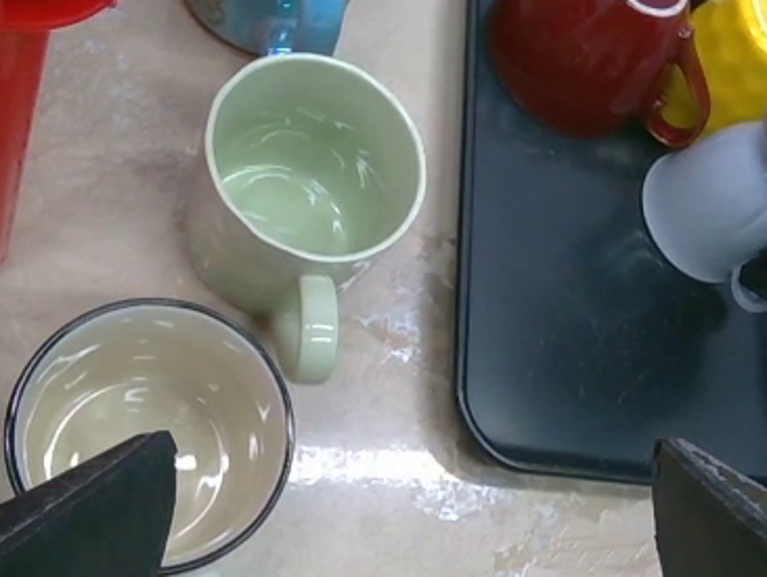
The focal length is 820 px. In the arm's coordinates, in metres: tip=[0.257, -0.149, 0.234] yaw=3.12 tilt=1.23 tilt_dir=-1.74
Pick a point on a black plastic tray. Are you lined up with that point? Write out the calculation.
Black plastic tray: at (598, 353)
Spot straight below the gripper: (263, 534)
Offset right in the image ≈ 0.190 m
Offset up in the image ≈ 0.112 m
Image right, in the arm's axes = (cos(yaw), sin(yaw)) = (cos(3.12), sin(3.12)) = (-1.000, 0.022)
Image up, in the arm's axes = (-sin(yaw), cos(yaw)) = (-0.022, -1.000)
Move = offset right * image right + offset up * image up = 0.190 * (-1.000, 0.022) + 0.112 * (-0.022, -1.000) = (-0.192, -0.108) m
New position = tip + move = (0.257, -0.149) + (-0.192, -0.108) = (0.065, -0.257) m
Length of the move = sqrt((-0.192)^2 + (-0.108)^2) = 0.220 m
Lined up (within 0.02 m)? 0.220 >= 0.02, so no
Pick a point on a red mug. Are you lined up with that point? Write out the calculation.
Red mug: at (589, 24)
Spot straight below the gripper: (263, 534)
Offset right in the image ≈ 0.152 m
Offset up in the image ≈ 0.267 m
Image right, in the arm's axes = (cos(yaw), sin(yaw)) = (cos(3.12), sin(3.12)) = (-1.000, 0.022)
Image up, in the arm's axes = (-sin(yaw), cos(yaw)) = (-0.022, -1.000)
Move = offset right * image right + offset up * image up = 0.152 * (-1.000, 0.022) + 0.267 * (-0.022, -1.000) = (-0.158, -0.264) m
New position = tip + move = (0.257, -0.149) + (-0.158, -0.264) = (0.099, -0.413) m
Length of the move = sqrt((-0.158)^2 + (-0.264)^2) = 0.308 m
Lined up (within 0.02 m)? 0.308 >= 0.02, so no
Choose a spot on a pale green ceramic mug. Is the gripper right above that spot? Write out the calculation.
Pale green ceramic mug: at (309, 185)
Spot straight below the gripper: (263, 534)
Offset right in the image ≈ 0.024 m
Offset up in the image ≈ 0.173 m
Image right, in the arm's axes = (cos(yaw), sin(yaw)) = (cos(3.12), sin(3.12)) = (-1.000, 0.022)
Image up, in the arm's axes = (-sin(yaw), cos(yaw)) = (-0.022, -1.000)
Move = offset right * image right + offset up * image up = 0.024 * (-1.000, 0.022) + 0.173 * (-0.022, -1.000) = (-0.028, -0.172) m
New position = tip + move = (0.257, -0.149) + (-0.028, -0.172) = (0.229, -0.321) m
Length of the move = sqrt((-0.028)^2 + (-0.172)^2) = 0.174 m
Lined up (within 0.02 m)? 0.174 >= 0.02, so no
